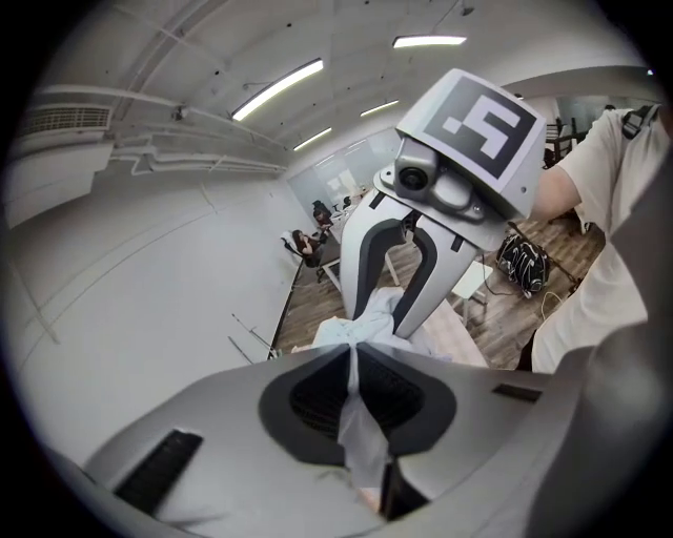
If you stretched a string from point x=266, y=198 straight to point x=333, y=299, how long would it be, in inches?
I'd say 113in.

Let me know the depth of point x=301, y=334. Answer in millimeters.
About 2036mm from the camera.

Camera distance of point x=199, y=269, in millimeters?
Depth: 1430mm.

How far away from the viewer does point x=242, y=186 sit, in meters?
I'd estimate 2.60m.

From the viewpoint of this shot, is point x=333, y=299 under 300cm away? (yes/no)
yes

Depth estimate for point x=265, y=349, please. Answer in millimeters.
1862mm, roughly.

